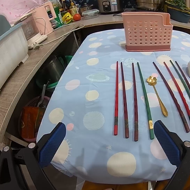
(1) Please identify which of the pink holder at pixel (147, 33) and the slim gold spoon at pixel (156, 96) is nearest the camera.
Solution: The slim gold spoon.
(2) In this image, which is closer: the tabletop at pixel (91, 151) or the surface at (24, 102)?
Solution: The tabletop at pixel (91, 151).
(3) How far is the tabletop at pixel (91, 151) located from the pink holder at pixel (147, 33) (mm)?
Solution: Approximately 385 millimeters.
